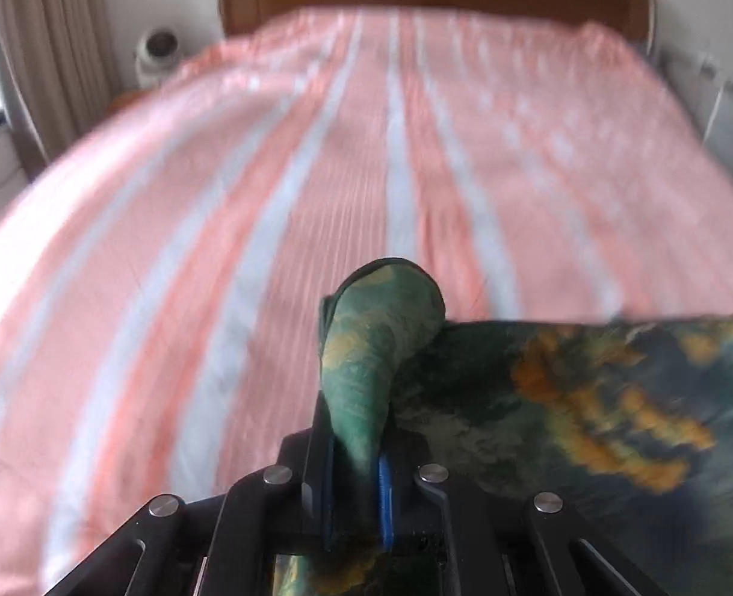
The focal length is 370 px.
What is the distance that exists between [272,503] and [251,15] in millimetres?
1790

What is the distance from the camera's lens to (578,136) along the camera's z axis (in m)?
0.497

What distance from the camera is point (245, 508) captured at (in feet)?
0.210

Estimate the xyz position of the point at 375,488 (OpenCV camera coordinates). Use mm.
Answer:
(2, 47, 82)

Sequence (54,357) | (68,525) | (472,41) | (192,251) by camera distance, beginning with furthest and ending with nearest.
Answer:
(472,41) → (192,251) → (54,357) → (68,525)

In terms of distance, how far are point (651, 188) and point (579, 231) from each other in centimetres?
22.8

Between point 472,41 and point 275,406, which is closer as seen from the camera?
point 275,406

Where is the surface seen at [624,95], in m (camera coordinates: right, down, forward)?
(0.727, -0.567, 0.730)

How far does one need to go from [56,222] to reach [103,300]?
207 millimetres

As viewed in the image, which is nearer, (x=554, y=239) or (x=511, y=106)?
(x=554, y=239)

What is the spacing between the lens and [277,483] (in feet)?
0.239

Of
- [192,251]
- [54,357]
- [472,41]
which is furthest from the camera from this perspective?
[472,41]

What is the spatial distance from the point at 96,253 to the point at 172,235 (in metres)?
0.083

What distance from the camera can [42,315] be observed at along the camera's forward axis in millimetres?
228

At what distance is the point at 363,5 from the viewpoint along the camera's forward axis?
1144mm

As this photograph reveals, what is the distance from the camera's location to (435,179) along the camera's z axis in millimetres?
376

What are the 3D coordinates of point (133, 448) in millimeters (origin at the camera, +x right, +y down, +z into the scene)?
(-131, 85, 167)

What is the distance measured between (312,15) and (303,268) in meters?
1.389

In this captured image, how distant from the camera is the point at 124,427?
17.4 cm

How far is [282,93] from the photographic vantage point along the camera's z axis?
1.961 ft

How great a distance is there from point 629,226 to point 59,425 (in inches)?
21.51

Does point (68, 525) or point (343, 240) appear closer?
point (68, 525)

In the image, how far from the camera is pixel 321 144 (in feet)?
1.400
